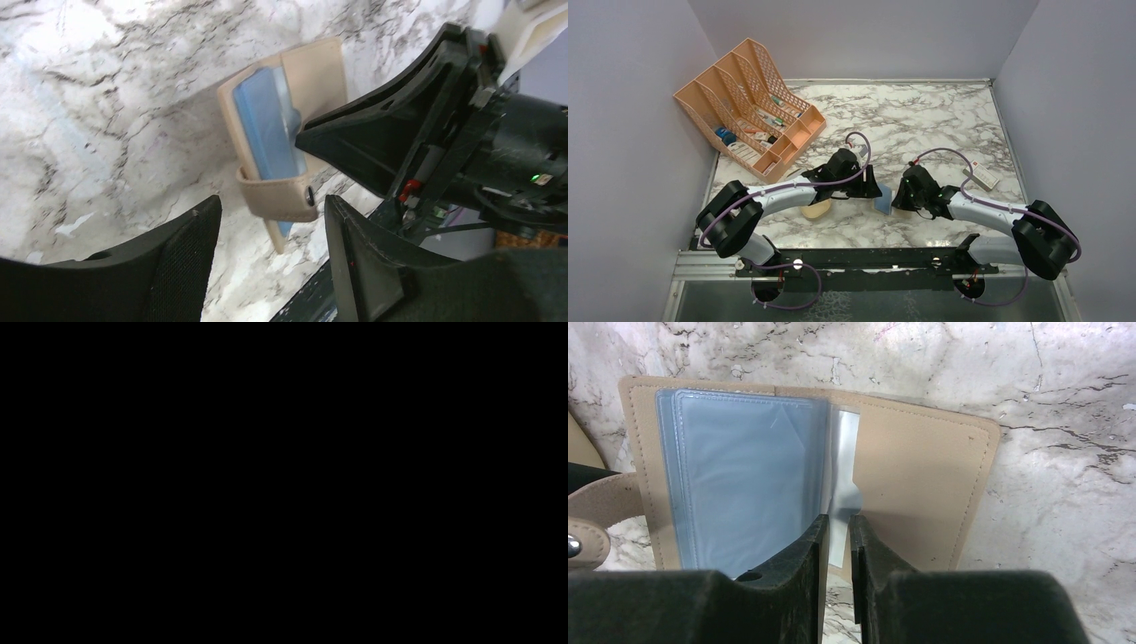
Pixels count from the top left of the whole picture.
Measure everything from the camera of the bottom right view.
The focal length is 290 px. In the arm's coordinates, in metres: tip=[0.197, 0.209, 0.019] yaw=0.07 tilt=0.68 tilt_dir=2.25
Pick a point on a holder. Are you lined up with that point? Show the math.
Holder: at (917, 477)
Spot straight below the gripper: (846, 515)
Error right in the image ≈ 0.036 m
Error up in the image ≈ 0.026 m
Image right, in the arm's axes = (cos(yaw), sin(yaw)) = (cos(0.07), sin(0.07)) = (0.998, 0.070)
Image up, in the arm's axes = (-sin(yaw), cos(yaw)) = (-0.070, 0.998)
Move = error right · image right + error up · image up = 0.036 · (0.998, 0.070) + 0.026 · (-0.070, 0.998) = (0.034, 0.028) m
Target = tip + move = (0.197, 0.209) + (0.034, 0.028) = (0.231, 0.237) m
Length of the move = √(0.034² + 0.028²) = 0.044 m
Lined up (within 0.02 m)? 0.044 ≥ 0.02, so no
